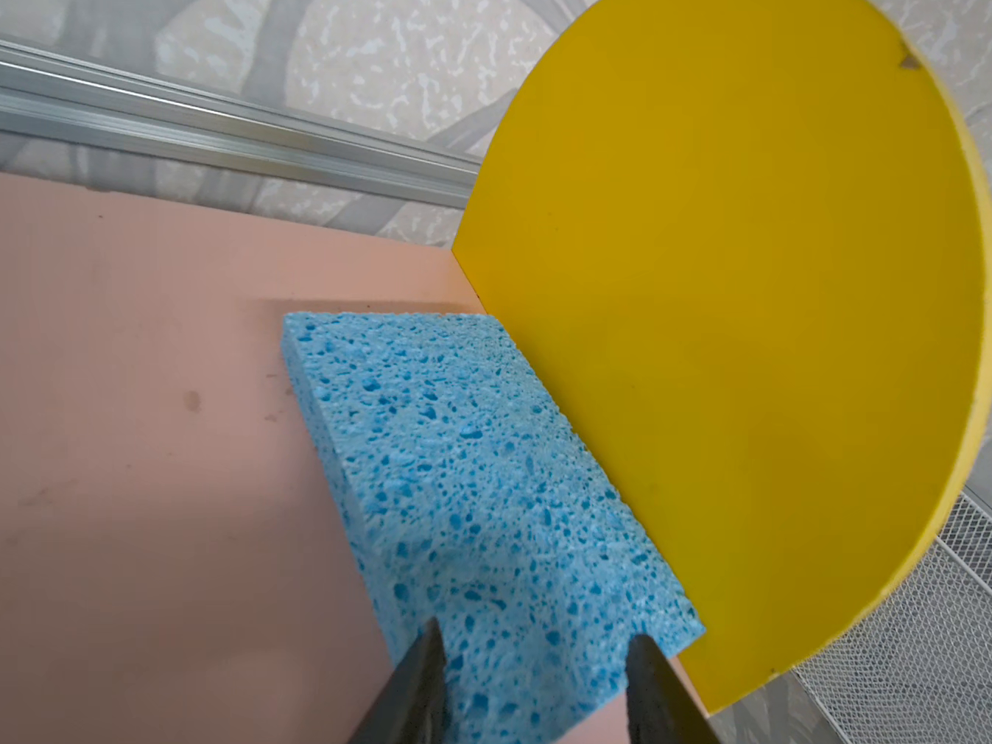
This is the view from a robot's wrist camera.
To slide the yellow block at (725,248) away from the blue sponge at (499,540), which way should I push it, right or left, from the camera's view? Right.
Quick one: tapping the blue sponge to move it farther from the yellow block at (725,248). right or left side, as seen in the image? Right.
